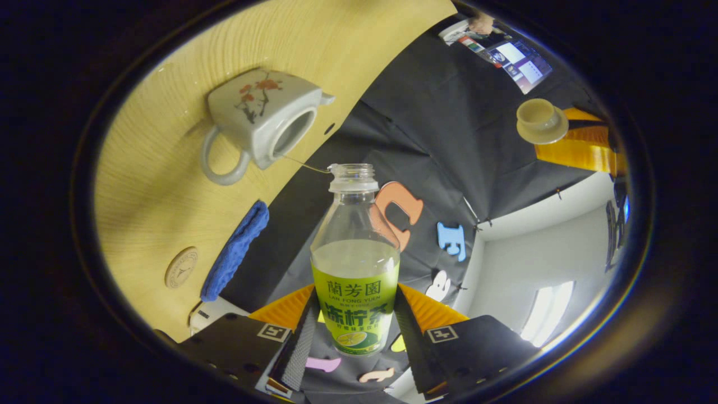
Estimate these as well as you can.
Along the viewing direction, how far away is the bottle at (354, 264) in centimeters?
9.8cm

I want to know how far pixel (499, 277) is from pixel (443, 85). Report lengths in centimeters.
227.3cm

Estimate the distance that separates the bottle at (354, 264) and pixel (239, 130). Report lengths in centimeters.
14.1cm

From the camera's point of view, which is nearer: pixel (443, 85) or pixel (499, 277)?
Pixel (443, 85)

